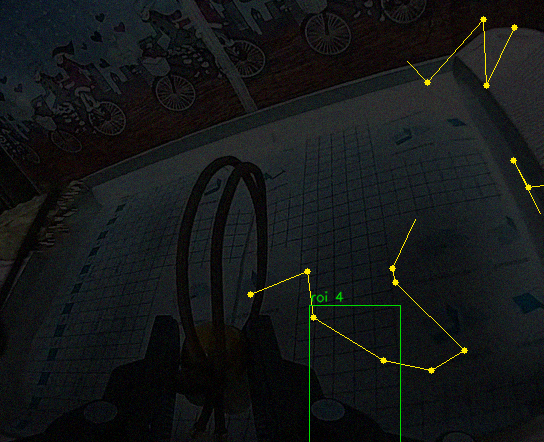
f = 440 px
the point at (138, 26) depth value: 82.7 cm
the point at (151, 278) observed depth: 28.3 cm
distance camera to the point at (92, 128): 101.3 cm
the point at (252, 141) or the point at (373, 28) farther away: the point at (373, 28)
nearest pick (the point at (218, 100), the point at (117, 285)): the point at (117, 285)
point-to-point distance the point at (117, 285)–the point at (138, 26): 72.5 cm
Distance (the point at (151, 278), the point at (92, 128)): 86.3 cm
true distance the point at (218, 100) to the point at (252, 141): 65.2 cm
